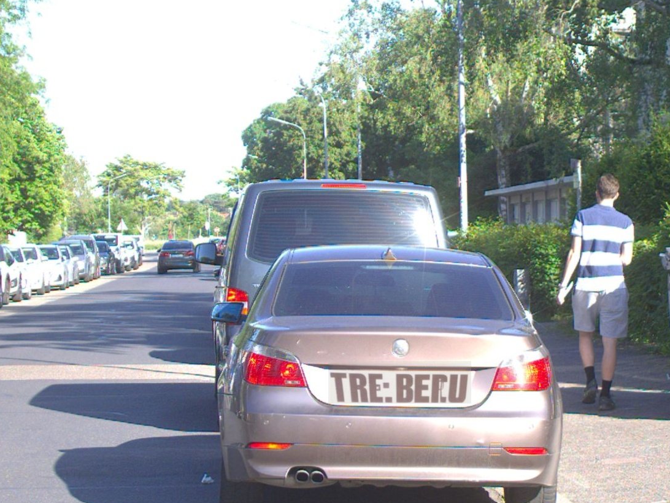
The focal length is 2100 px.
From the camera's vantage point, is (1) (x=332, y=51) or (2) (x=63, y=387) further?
(1) (x=332, y=51)

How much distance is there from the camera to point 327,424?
33.6 feet

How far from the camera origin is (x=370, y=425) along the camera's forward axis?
33.6ft

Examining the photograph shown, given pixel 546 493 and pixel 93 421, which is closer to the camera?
pixel 546 493

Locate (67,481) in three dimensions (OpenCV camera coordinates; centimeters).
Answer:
(-168, 144, 1318)

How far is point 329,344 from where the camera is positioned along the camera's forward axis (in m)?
10.4

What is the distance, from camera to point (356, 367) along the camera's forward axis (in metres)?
10.3

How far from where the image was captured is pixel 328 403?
33.9 ft

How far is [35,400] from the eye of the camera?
19.3 meters

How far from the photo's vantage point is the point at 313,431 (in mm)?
10299

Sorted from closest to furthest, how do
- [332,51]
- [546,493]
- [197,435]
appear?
1. [546,493]
2. [197,435]
3. [332,51]

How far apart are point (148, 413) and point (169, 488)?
5.19 m

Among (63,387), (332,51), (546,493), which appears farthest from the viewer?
(332,51)

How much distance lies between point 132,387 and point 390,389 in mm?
10902

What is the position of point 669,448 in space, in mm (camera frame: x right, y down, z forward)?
(2303, 1346, 14464)

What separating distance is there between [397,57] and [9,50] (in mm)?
13831

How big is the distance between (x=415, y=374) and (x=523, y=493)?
4.68 feet

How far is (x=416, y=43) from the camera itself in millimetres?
76031

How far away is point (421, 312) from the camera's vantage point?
11099mm

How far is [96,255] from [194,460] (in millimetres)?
60169

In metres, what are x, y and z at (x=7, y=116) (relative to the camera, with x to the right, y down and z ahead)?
(-11.44, -4.65, 73.26)

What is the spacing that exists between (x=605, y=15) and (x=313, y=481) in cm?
3053
